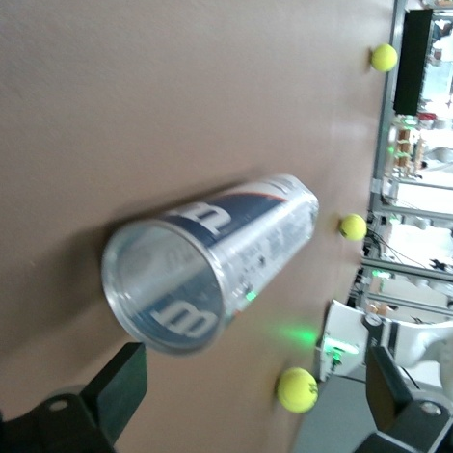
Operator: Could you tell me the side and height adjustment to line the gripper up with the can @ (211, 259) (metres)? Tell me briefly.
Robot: The offset is 0.026 m left and 0.042 m up.
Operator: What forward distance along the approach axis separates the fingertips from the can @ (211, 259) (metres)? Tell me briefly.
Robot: The can @ (211, 259): 0.033 m.
